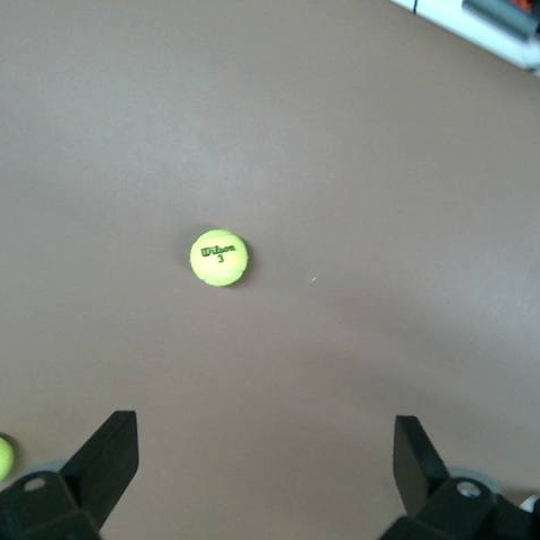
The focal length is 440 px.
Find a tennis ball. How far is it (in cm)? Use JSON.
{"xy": [218, 253], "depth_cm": 51.3}
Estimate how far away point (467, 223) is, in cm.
56.7
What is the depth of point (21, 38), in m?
0.55
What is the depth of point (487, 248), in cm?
57.0
